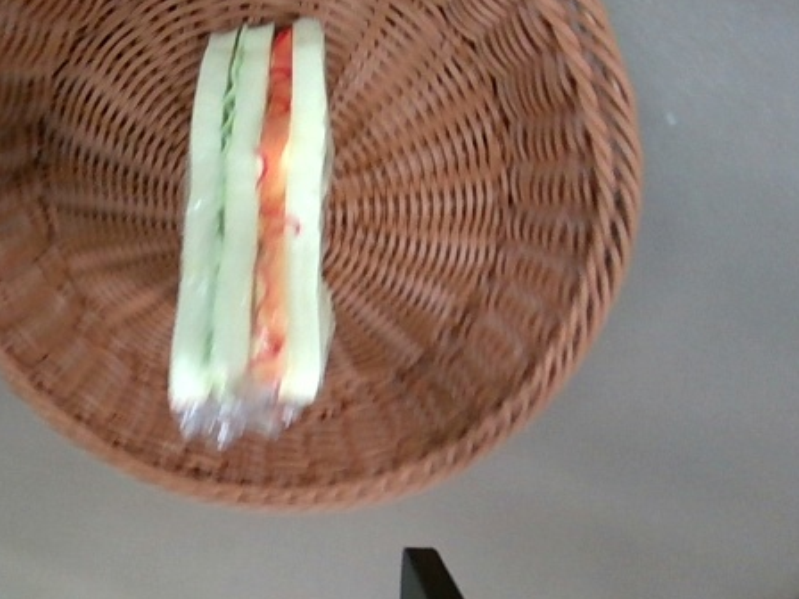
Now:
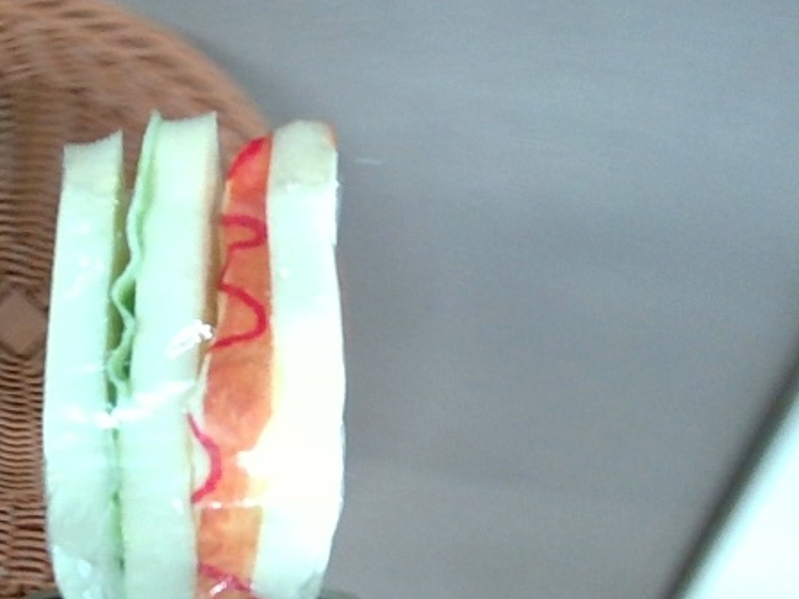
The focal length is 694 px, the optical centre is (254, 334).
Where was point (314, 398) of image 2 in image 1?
moved
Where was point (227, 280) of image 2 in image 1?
moved
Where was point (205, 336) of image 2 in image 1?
moved
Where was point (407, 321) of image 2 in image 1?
[644, 294]
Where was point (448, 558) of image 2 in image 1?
[590, 528]
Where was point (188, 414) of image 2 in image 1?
moved
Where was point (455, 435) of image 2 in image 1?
[646, 416]
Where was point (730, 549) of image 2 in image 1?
out of view
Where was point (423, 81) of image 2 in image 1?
[767, 44]
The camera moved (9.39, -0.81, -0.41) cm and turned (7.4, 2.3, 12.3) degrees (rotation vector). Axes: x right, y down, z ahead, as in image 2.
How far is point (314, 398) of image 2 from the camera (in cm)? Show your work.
In image 1: it moved, so can't triangulate
Depth by eye ≈ 10.3 cm
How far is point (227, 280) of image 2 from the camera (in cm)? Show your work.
In image 1: it moved, so can't triangulate
Depth by eye ≈ 10.8 cm
